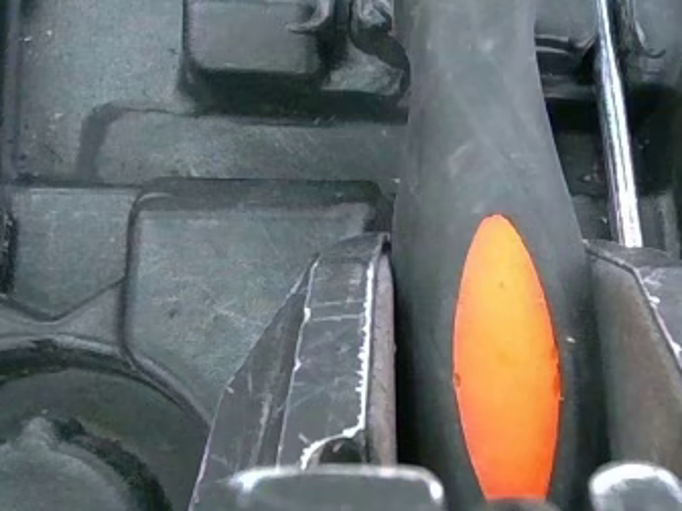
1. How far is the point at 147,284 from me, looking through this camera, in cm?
11.3 cm.
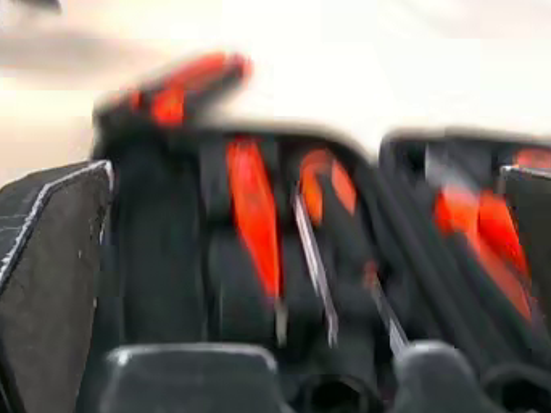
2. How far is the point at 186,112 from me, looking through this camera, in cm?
39.3 cm.
